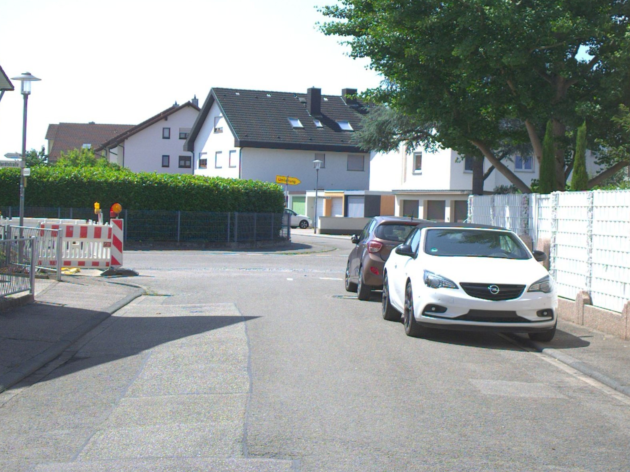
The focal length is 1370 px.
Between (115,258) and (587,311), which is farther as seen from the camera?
(115,258)

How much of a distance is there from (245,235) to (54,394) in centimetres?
3759

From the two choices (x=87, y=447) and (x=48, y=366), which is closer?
(x=87, y=447)

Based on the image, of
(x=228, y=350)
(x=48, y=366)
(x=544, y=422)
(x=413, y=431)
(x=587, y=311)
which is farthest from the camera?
(x=587, y=311)

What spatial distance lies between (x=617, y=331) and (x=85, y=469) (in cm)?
1164

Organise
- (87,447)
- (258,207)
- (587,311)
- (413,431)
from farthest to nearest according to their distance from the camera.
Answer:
(258,207) → (587,311) → (413,431) → (87,447)

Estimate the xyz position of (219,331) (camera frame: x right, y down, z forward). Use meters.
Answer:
(-1.19, 1.18, 17.01)

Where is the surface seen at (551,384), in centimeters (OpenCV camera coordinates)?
(225, 140, 1302)

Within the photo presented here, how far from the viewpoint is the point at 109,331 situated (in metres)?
17.3

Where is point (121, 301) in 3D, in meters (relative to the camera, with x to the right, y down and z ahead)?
(-3.10, 1.05, 21.91)

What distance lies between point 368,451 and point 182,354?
5.90 meters

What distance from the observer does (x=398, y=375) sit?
12886mm

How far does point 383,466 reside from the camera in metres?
8.21

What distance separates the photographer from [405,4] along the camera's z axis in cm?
2588

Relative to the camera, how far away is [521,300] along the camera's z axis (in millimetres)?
16535

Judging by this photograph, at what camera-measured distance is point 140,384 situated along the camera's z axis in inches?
470

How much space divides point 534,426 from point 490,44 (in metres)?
16.2

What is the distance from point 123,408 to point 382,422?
2.09 metres

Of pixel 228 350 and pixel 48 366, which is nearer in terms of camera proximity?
pixel 48 366

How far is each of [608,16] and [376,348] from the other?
44.8ft

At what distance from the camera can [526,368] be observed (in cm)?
1427

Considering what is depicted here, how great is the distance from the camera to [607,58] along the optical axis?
93.0 ft

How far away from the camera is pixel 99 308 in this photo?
1982cm
